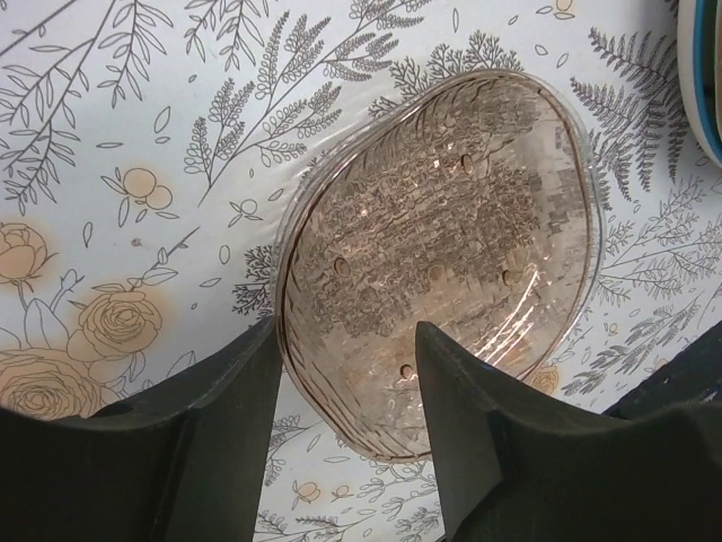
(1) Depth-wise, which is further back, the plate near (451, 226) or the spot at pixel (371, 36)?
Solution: the plate near (451, 226)
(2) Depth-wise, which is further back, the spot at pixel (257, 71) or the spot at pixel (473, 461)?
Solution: the spot at pixel (257, 71)
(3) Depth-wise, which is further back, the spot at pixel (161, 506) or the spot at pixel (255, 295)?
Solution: the spot at pixel (255, 295)
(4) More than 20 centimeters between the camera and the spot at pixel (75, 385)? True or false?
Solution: false
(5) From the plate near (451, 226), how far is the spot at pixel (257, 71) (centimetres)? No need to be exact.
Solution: approx. 10 centimeters
